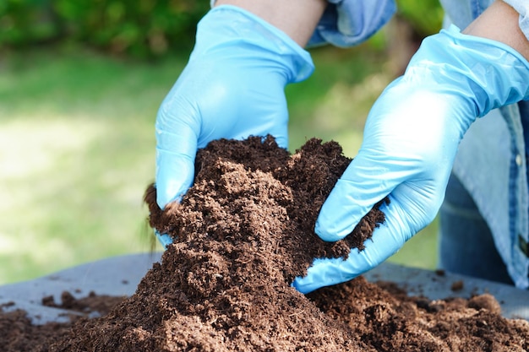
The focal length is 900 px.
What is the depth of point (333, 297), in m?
0.602
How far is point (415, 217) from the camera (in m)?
0.590
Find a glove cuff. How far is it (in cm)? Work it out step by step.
Pixel: (252, 40)
Edges: (200, 20), (313, 65)
Apparent span = sqrt((313 - 200)**2 + (65 - 20)**2) = 122 px
Actual span ~ 9.4 cm
Depth = focal length * actual span / apparent span = 900 * 9.4 / 122 = 69.3 cm
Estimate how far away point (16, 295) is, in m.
0.693
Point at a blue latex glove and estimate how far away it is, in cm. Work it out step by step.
Pixel: (225, 93)
Edges: (159, 238), (274, 27)
Apparent span = sqrt((274 - 159)**2 + (238 - 27)**2) = 240 px
Actual span ~ 18.1 cm
Depth = focal length * actual span / apparent span = 900 * 18.1 / 240 = 67.9 cm
